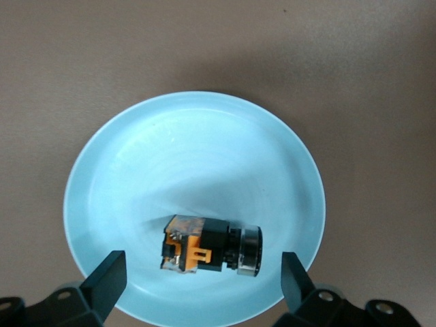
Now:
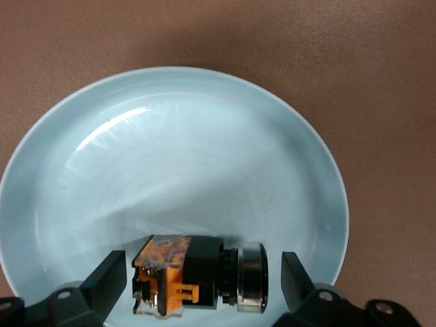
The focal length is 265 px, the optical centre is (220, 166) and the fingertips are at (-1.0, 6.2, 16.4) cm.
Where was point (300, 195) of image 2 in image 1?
[290, 194]
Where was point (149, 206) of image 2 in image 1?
[175, 191]
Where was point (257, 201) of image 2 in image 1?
[257, 194]
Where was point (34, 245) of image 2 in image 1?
[86, 213]
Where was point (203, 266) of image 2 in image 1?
[215, 237]
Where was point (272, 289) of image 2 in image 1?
[266, 263]
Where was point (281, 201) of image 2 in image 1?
[276, 197]
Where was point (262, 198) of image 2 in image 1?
[261, 193]
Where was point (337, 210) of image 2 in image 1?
[317, 207]
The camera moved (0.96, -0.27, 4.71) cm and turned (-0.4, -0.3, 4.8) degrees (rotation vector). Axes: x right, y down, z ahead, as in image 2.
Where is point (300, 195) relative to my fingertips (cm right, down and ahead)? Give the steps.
Match in image 1: (290, 194)
Lens distortion: small
Corrected for the turn = (290, 194) rotated by (0.4, 0.3, -4.8) degrees = (293, 186)
Shift in y = 186 - 195 = -9 px, too small to triangulate
Depth ≈ 15.1 cm
Right of the camera = (x - centre x) · depth / focal length = (300 - 220) · 15.1 / 265 = 4.6 cm
Down from the camera = (y - centre y) · depth / focal length = (195 - 166) · 15.1 / 265 = 1.7 cm
Offset = (right, down, depth) - fingertips = (4.6, 1.7, 15.1) - (-1.0, 6.2, 16.4) = (5.6, -4.5, -1.3) cm
Would closing now pinch that exact spot? no
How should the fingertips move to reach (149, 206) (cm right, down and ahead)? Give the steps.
Match in image 1: (175, 191)
Lens distortion: small
Corrected for the turn = (175, 191) rotated by (0.4, 0.3, -4.8) degrees = (179, 193)
Shift in x = 179 - 149 = 30 px
Pixels from centre = 179 - 220 = -41 px
Depth = (focal length · move right - pixels from centre · move ahead) / shift = (265 · 0.96 - (-41) · 4.71) / 30 = (254.4 - (-193.11)) / 30 = 447.51 / 30 = 14.9 cm
Right of the camera = (x - centre x) · depth / focal length = (149 - 220) · 14.9 / 265 = -4.0 cm
Down from the camera = (y - centre y) · depth / focal length = (206 - 166) · 14.9 / 265 = 2.2 cm
Offset = (right, down, depth) - fingertips = (-4.0, 2.2, 14.9) - (-1.0, 6.2, 16.4) = (-3.0, -4.0, -1.5) cm
Would closing now pinch that exact spot? no
